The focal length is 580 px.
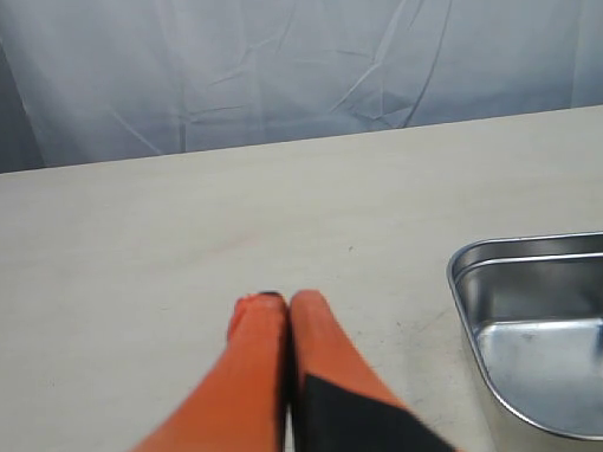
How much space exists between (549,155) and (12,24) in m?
0.600

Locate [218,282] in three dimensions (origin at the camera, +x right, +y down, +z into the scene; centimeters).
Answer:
(-6.6, 4.4, 46.4)

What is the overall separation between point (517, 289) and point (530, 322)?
27 millimetres

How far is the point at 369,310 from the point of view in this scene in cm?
42.1

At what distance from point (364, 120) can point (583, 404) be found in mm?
446

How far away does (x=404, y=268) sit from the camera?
0.459m

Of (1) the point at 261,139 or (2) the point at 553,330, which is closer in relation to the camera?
(2) the point at 553,330

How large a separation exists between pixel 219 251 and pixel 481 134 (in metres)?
0.336

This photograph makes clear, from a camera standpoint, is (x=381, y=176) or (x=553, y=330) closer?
(x=553, y=330)

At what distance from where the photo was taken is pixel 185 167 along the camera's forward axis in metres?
0.648

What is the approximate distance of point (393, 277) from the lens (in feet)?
1.473

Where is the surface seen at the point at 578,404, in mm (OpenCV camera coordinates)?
(157, 100, 349)

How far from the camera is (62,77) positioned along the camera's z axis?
67.8cm

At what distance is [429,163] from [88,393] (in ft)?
1.274

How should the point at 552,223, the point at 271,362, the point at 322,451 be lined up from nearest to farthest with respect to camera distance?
the point at 322,451, the point at 271,362, the point at 552,223

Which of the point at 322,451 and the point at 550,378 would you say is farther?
the point at 550,378

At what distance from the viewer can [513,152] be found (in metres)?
0.611

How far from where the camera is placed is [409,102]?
71.2 centimetres

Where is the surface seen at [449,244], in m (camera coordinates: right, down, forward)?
(0.120, 0.014, 0.480)

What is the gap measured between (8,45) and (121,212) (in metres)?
0.263

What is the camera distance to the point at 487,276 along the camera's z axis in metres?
0.385

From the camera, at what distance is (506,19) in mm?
661

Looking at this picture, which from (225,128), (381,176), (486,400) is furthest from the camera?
(225,128)
